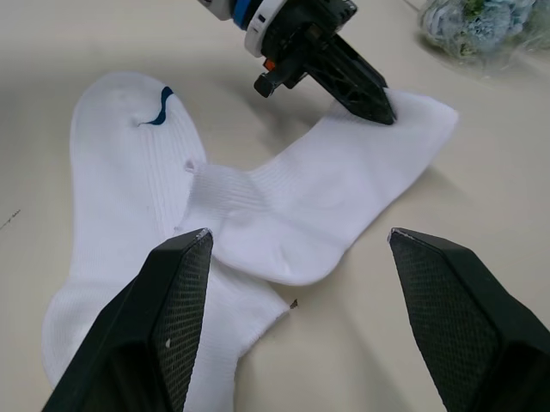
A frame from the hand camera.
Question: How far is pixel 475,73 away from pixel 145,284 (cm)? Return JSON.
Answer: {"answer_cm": 48.0}

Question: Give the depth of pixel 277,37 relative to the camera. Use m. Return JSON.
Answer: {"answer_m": 0.227}

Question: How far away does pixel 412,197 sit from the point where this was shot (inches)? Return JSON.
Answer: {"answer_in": 9.2}

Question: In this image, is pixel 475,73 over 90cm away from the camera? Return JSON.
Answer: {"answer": false}

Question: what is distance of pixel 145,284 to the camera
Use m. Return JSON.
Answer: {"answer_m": 0.069}

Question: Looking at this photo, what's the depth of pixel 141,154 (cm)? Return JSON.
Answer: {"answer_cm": 21.7}

